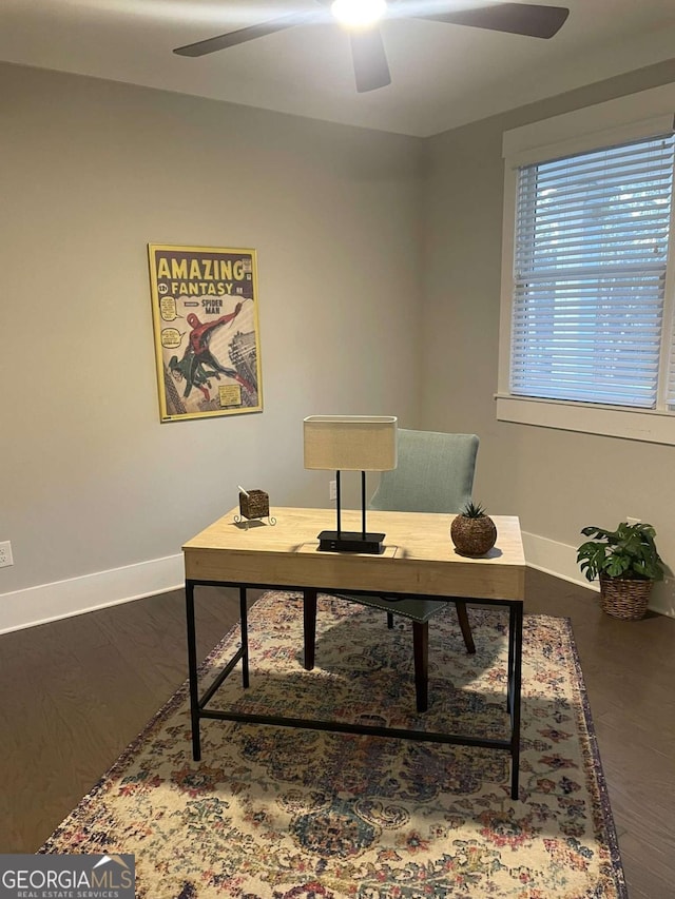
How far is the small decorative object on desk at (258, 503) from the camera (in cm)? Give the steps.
Edges: (234, 521), (276, 521)
True size ≈ 14.9 cm
Size in the image = 276 − 234 = 42 px
Focal length ≈ 650 px
Depth = focal length × true size ÷ size in the image = 650 × 14.9 ÷ 42 = 230.6 cm
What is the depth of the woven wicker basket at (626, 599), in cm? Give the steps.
Edges: (600, 592), (652, 592)
True size ≈ 25.5 cm
Size in the image = 652 − 600 = 52 px
Depth = focal length × true size ÷ size in the image = 650 × 25.5 ÷ 52 = 318.8 cm
